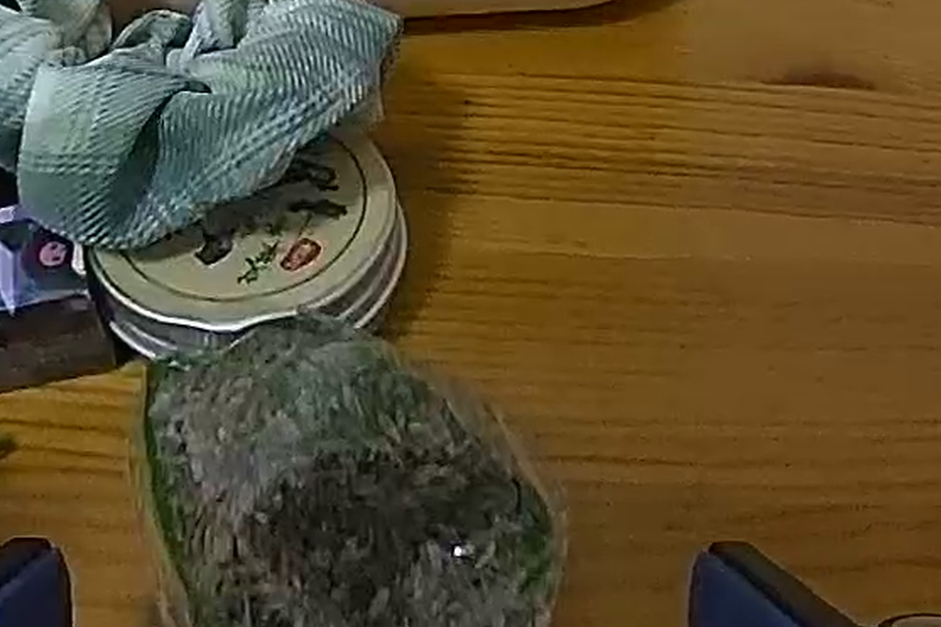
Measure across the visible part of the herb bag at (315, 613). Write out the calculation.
Actual size ≈ 5.2 cm
Edges: (164, 620), (552, 603)
Apparent size = sqrt((552 - 164)^2 + (620 - 603)^2) = 388 px
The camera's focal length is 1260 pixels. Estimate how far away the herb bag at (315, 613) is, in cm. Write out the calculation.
Depth = focal length * actual size / apparent size = 1260 * 5.2 / 388 = 16.9 cm
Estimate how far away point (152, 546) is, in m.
0.170
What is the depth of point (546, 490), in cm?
17.5
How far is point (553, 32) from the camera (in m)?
0.264
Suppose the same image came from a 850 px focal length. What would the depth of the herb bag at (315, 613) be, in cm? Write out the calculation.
Depth = focal length * actual size / apparent size = 850 * 5.2 / 388 = 11.4 cm
